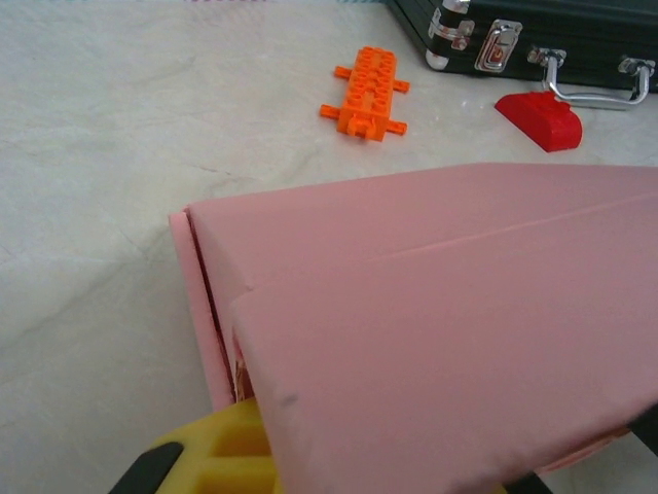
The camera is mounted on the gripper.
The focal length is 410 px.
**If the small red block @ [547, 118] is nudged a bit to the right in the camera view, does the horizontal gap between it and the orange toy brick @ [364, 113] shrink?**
no

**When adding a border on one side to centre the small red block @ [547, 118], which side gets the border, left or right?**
right

